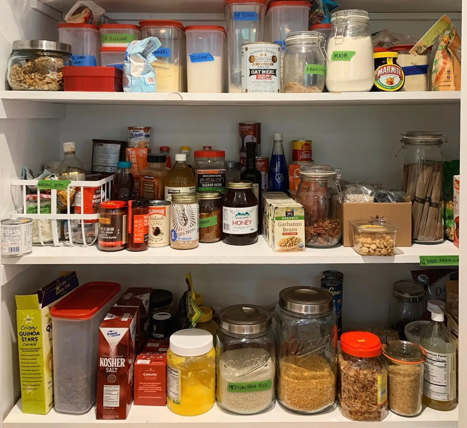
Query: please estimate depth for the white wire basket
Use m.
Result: 1.60
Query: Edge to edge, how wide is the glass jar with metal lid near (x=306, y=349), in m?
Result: 0.14
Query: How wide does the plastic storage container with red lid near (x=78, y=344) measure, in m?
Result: 0.10
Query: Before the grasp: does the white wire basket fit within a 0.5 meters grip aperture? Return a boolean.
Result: True
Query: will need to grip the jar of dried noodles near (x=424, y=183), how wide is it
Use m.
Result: 0.09
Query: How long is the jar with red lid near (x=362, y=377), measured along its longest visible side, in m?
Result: 0.20
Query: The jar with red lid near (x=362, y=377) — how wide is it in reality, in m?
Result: 0.10
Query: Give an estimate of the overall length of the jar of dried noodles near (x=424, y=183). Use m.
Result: 0.26
